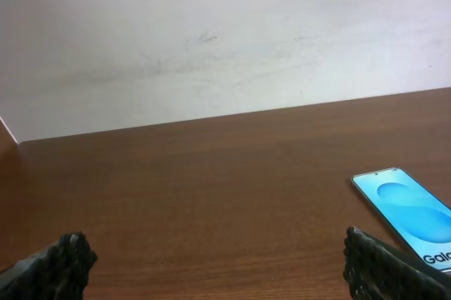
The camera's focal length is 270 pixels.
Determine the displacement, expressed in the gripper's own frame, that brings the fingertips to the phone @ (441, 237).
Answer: right: 21.8 cm / down: 12.1 cm / forward: 12.9 cm
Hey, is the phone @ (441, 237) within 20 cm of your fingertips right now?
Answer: no
